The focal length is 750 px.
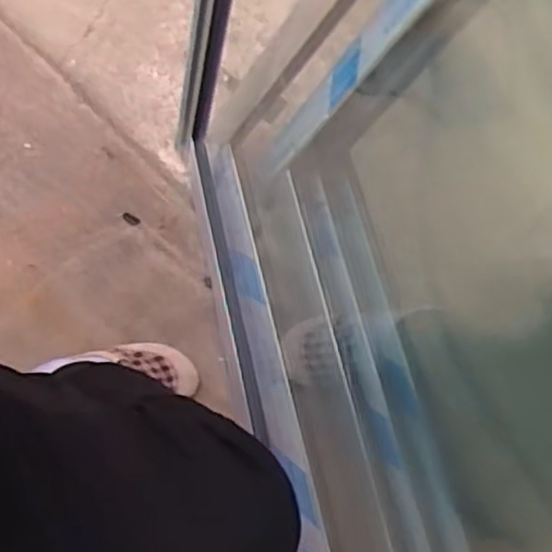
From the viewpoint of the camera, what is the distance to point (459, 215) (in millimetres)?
1149

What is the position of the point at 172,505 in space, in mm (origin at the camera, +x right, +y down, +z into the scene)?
(-72, 158, 510)

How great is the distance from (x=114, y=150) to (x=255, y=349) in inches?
14.32

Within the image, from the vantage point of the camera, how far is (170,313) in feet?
3.220

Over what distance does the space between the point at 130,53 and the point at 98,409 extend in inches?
30.10

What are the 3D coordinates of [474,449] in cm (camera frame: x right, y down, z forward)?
(27.5, 24.2, 106.2)

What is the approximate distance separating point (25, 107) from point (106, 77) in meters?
0.129

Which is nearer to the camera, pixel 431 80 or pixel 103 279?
pixel 103 279

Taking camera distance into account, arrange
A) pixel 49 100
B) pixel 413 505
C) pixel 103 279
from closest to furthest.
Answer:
pixel 413 505 → pixel 103 279 → pixel 49 100

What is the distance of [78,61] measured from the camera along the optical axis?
1.129m

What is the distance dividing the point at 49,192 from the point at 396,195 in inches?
20.07

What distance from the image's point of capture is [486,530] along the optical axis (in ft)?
3.352

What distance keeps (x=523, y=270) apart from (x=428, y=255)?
136 millimetres

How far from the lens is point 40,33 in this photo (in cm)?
114.1

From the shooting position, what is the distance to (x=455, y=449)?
1.058 metres

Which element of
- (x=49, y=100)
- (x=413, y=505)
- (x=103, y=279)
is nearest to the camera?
(x=413, y=505)

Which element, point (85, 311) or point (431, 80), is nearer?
point (85, 311)

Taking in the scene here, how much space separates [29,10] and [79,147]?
262 millimetres

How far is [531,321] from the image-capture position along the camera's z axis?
1125mm

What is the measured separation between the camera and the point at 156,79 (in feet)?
3.684

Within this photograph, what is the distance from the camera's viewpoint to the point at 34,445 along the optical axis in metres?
0.517

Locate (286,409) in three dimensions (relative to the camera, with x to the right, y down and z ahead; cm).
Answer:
(1.2, 16.3, 92.0)
